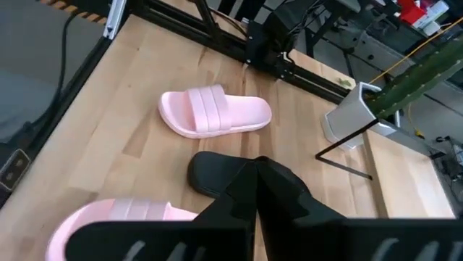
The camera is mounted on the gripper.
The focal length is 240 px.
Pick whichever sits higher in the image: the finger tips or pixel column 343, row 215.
the finger tips

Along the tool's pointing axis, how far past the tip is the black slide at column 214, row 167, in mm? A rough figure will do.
~271mm

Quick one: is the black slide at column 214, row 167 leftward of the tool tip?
yes

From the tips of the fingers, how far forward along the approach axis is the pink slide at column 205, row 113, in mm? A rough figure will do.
~328mm

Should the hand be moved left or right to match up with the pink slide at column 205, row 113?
left

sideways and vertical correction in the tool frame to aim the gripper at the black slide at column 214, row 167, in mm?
50mm to the left, 151mm down

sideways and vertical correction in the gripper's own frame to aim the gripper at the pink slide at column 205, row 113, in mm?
70mm to the left, 68mm down

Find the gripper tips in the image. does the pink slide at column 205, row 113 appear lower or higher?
higher

